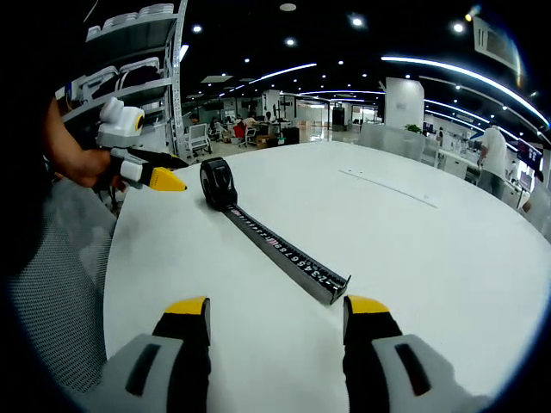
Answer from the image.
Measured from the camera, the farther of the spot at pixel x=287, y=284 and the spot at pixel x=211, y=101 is the spot at pixel x=211, y=101.
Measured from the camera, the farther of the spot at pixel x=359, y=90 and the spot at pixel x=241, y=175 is the spot at pixel x=359, y=90.
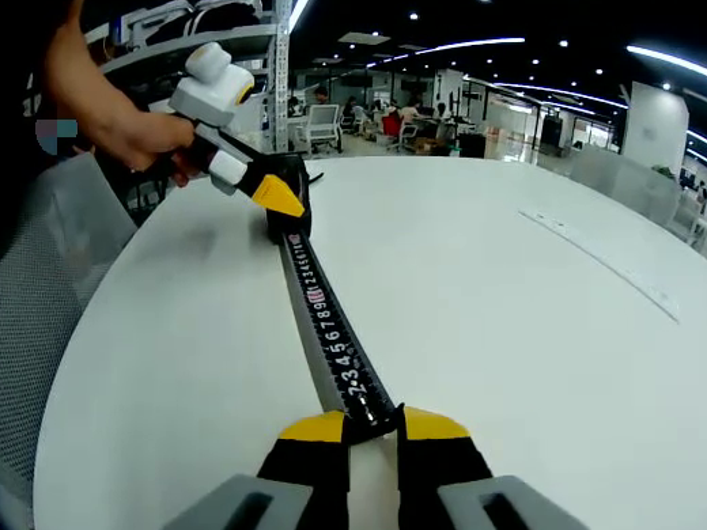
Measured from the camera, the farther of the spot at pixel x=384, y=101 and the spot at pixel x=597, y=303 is the spot at pixel x=384, y=101.
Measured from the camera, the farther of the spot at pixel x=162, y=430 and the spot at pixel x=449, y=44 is the spot at pixel x=449, y=44.
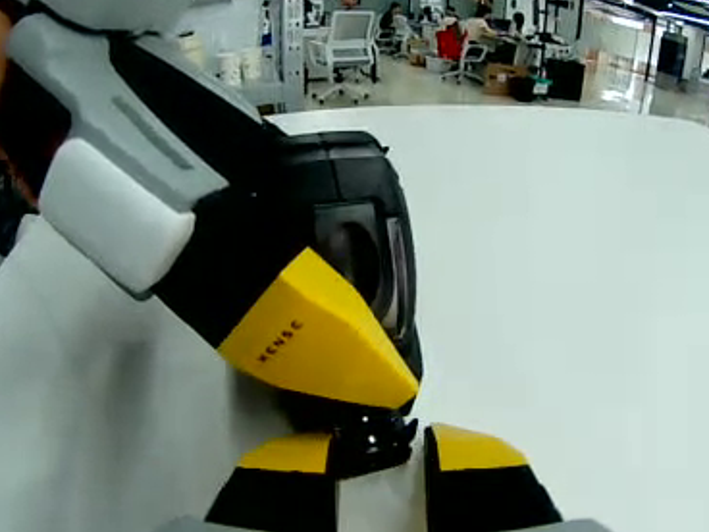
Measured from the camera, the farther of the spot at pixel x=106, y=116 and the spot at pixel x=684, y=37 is the spot at pixel x=684, y=37.
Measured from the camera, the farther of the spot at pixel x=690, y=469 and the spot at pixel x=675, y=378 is the spot at pixel x=675, y=378.
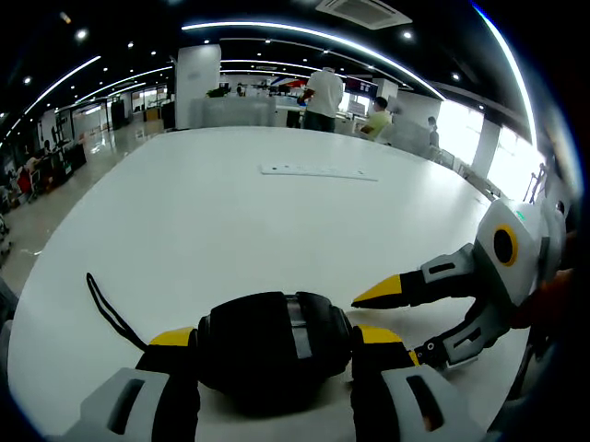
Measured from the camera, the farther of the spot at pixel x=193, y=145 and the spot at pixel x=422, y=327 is the spot at pixel x=193, y=145.
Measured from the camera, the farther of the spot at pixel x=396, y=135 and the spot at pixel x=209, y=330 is the spot at pixel x=396, y=135.
